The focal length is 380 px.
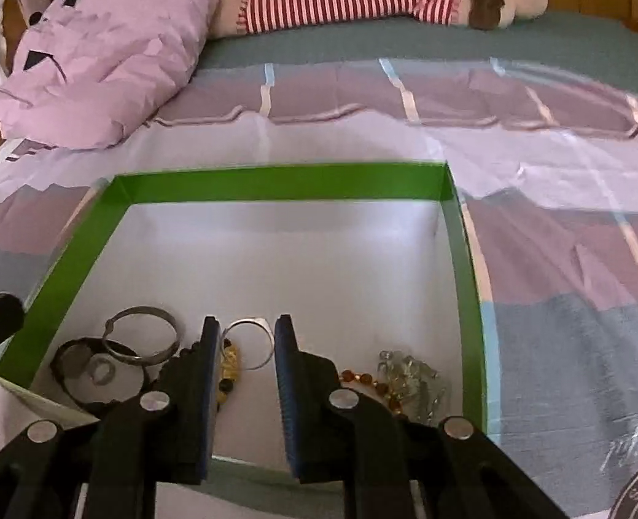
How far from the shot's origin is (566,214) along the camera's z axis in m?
0.303

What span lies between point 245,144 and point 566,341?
0.391 meters

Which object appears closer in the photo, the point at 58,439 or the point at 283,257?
the point at 58,439

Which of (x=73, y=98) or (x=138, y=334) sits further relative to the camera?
(x=73, y=98)

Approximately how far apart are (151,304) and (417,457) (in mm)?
263

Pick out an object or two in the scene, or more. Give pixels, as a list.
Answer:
- silver bangle [142,337]
- thin ring [250,346]

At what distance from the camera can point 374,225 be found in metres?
0.302

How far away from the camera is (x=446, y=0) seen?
704mm

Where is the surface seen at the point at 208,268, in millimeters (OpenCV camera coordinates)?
(-91, 8, 305)

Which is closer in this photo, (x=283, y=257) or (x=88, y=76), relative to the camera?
(x=283, y=257)

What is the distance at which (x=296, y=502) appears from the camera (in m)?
0.183

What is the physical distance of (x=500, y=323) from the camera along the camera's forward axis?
0.803ft

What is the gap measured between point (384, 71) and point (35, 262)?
1.817 ft

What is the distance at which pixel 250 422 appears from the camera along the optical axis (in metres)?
0.217

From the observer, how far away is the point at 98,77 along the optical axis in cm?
49.7

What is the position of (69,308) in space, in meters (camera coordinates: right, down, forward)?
(-0.186, 0.041, 0.239)

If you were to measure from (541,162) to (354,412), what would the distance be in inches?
15.53

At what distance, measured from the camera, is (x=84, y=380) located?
9.29 inches
